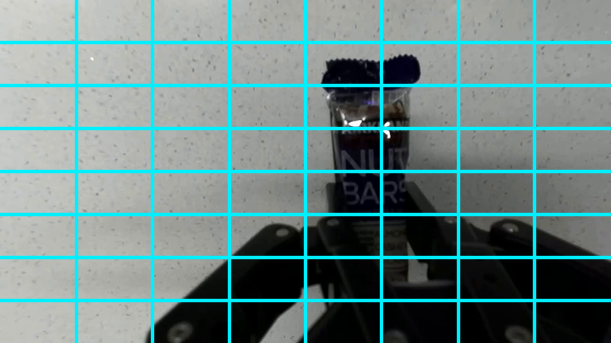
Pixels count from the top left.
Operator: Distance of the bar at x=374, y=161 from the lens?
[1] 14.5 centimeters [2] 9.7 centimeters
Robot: 1
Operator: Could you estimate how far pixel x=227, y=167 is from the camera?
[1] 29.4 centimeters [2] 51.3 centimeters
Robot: 1
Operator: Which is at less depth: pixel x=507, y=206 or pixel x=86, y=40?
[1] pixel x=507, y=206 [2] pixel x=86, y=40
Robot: 2
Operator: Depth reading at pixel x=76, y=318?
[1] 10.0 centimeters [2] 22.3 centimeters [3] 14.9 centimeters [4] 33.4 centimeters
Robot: 4
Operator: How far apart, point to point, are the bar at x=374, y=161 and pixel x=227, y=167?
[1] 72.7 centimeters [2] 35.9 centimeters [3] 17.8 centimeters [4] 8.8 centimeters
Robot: 3
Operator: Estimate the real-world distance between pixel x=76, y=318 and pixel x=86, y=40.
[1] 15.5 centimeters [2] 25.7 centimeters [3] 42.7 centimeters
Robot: 2
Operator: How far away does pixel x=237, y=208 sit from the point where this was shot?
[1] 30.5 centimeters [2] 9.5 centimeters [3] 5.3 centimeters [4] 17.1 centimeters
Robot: 1
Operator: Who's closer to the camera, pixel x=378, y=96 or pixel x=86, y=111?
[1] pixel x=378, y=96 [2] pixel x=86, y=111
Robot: 1
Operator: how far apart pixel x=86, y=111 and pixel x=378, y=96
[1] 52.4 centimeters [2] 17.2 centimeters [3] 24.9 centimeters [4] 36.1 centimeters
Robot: 3
